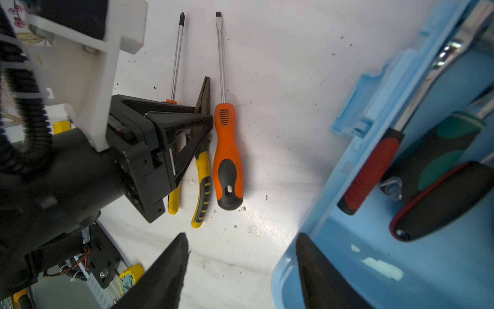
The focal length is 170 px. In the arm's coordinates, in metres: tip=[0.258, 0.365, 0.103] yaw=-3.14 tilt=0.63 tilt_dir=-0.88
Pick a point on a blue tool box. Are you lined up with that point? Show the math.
Blue tool box: at (434, 272)
Spot straight below the gripper: (275, 199)
Error right in the image ≈ 0.118 m
Error up in the image ≈ -0.036 m
Image right, in the arm's axes = (cos(yaw), sin(yaw)) = (cos(-3.14), sin(-3.14)) = (-1.000, -0.002)
Image up, in the arm's axes = (-sin(yaw), cos(yaw)) = (0.002, -1.000)
Move = error right × image right + error up × image up = 0.118 × (-1.000, -0.002) + (-0.036) × (0.002, -1.000) = (-0.118, 0.036) m
Target = tip + move = (0.258, 0.365) + (-0.118, 0.036) = (0.140, 0.401) m
Length of the move = √((-0.118)² + 0.036²) = 0.123 m
Lined up (within 0.02 m)? 0.123 ≥ 0.02, so no
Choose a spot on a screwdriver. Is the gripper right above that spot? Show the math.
Screwdriver: at (227, 164)
Spot straight below the gripper: (275, 199)
Error right in the image ≈ -0.041 m
Error up in the image ≈ 0.034 m
Image right, in the arm's axes = (cos(yaw), sin(yaw)) = (cos(-3.14), sin(-3.14)) = (-1.000, -0.002)
Image up, in the arm's axes = (-sin(yaw), cos(yaw)) = (0.002, -1.000)
Move = error right × image right + error up × image up = -0.041 × (-1.000, -0.002) + 0.034 × (0.002, -1.000) = (0.041, -0.034) m
Target = tip + move = (0.258, 0.365) + (0.041, -0.034) = (0.299, 0.331) m
Length of the move = √(0.041² + (-0.034)²) = 0.053 m
Lined up (within 0.02 m)? 0.053 ≥ 0.02, so no
